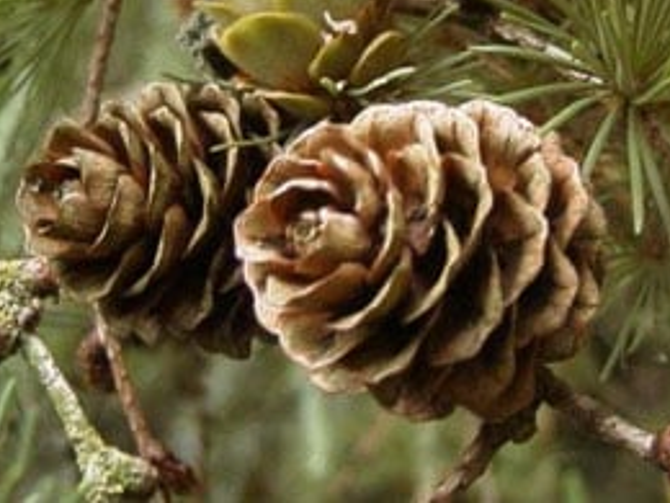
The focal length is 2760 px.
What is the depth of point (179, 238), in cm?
24.6
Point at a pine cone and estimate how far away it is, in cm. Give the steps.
Pixel: (426, 256)
Opposite edges: (238, 236), (599, 277)
Span in the image = sqrt((599 - 238)^2 + (277 - 236)^2) = 363 px
Physical span: about 3.1 cm
Distance = focal length * physical span / span in the image = 2760 * 3.1 / 363 = 23.6 cm
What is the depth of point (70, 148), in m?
0.250
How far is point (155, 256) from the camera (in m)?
0.246
